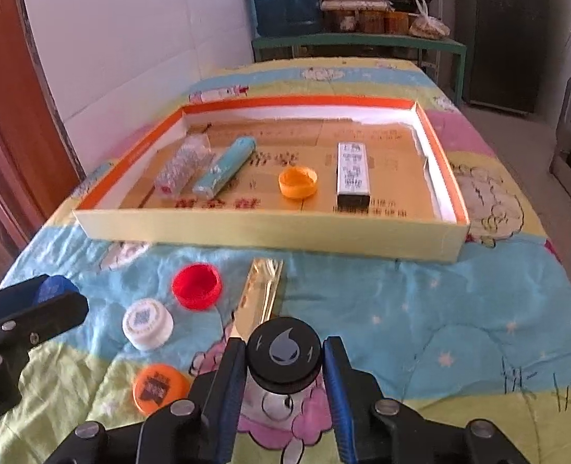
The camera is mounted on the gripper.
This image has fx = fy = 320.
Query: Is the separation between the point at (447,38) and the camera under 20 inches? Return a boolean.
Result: false
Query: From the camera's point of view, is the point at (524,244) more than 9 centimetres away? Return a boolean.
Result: true
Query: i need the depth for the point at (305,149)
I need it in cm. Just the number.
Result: 30.4
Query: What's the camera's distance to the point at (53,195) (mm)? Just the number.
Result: 329
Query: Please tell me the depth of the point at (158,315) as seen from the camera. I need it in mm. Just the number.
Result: 168
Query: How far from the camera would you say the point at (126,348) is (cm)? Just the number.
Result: 16.6
